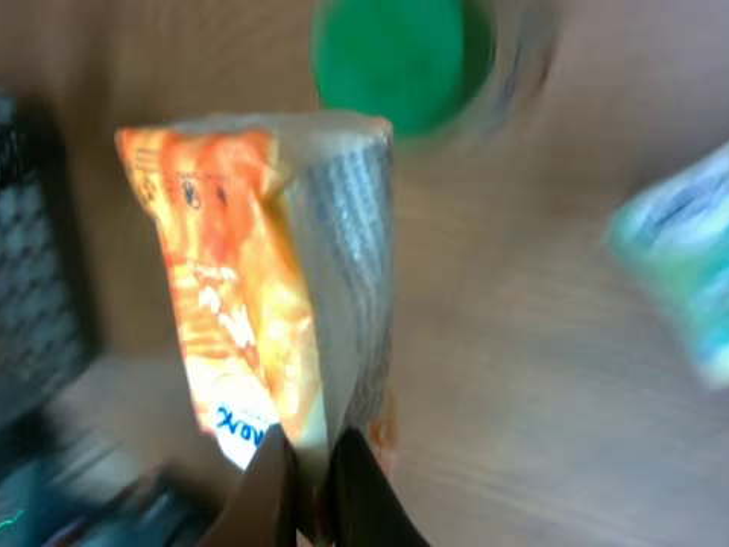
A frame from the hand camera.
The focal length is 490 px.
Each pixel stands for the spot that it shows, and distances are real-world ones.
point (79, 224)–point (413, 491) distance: 47.0 cm.
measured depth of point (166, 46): 37.7 cm.
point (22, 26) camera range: 52.4 cm.
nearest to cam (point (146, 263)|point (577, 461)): Point (577, 461).
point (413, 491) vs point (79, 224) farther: Point (79, 224).
